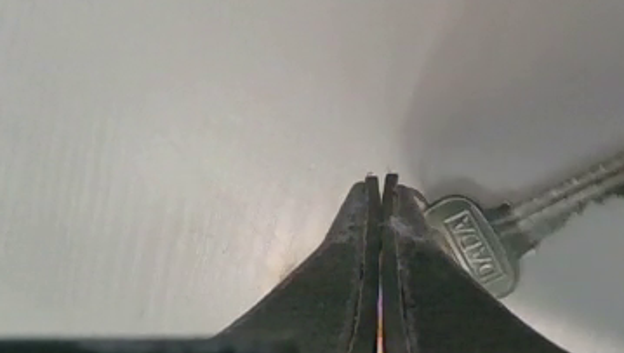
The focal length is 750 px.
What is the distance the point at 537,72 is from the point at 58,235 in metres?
0.13

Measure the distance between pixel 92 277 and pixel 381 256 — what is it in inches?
4.81

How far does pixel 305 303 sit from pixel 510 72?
0.264ft

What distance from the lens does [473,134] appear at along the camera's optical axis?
0.15m

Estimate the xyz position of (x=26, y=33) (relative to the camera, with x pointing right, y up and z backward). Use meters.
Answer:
(-0.073, 0.037, -0.199)

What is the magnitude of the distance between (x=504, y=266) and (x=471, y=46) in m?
0.05

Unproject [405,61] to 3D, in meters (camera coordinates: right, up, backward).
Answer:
(0.020, 0.025, -0.158)

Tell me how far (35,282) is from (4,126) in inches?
1.72

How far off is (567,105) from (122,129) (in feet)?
0.36

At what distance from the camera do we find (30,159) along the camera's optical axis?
0.21m

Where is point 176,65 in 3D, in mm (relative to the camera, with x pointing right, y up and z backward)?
(-32, 27, -182)

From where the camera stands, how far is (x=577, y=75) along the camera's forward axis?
0.470ft

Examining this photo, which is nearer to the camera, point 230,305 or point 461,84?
point 461,84

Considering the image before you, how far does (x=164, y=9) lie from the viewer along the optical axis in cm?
18.0

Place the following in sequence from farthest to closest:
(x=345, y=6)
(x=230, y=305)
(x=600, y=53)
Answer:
(x=230, y=305) > (x=345, y=6) > (x=600, y=53)

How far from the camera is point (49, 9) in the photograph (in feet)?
0.64

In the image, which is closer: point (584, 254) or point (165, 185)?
point (584, 254)

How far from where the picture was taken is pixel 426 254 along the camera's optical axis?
0.342 ft

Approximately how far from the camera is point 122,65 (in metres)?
0.19

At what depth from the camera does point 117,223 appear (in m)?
0.20

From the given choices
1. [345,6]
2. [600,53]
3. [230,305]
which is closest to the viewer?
[600,53]

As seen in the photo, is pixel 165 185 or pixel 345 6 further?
pixel 165 185

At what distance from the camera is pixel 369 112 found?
0.537 feet
